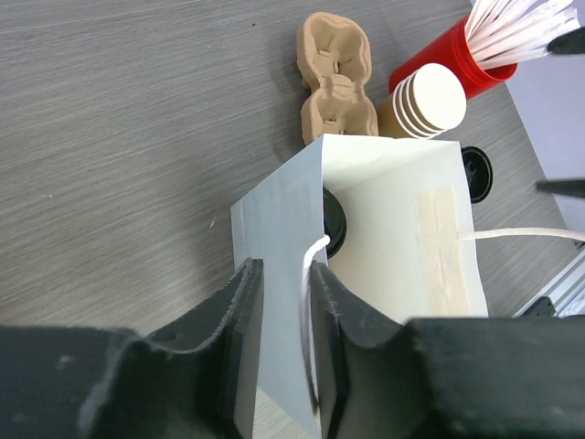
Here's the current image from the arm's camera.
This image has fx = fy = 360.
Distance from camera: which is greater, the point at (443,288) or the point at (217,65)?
point at (217,65)

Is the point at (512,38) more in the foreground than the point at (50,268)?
nope

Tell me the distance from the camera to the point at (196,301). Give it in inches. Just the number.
17.0

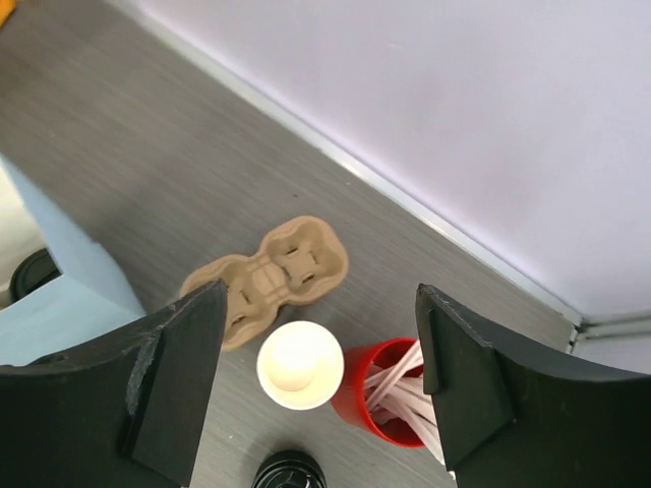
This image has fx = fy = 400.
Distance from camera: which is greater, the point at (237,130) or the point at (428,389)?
point at (237,130)

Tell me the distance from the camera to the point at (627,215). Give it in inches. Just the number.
18.7

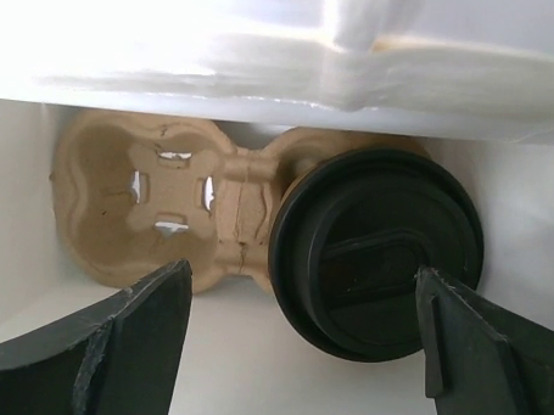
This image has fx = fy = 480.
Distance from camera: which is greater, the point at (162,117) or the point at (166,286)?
point at (162,117)

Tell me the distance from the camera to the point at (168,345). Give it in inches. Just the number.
5.0

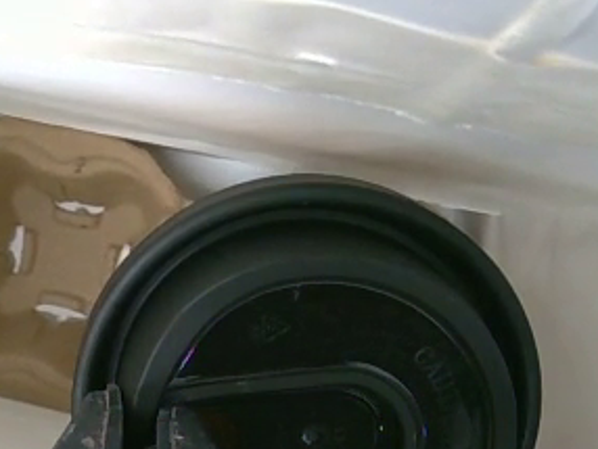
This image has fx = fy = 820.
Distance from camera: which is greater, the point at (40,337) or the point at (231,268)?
point at (40,337)

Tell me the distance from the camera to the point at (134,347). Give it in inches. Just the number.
5.6

